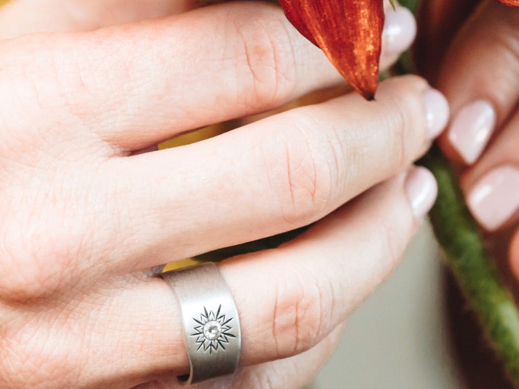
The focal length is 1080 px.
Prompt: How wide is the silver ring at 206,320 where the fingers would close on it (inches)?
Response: 0.4 inches

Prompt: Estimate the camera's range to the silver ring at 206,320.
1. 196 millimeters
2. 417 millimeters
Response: 1.

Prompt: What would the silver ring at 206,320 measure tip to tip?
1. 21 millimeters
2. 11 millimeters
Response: 1.

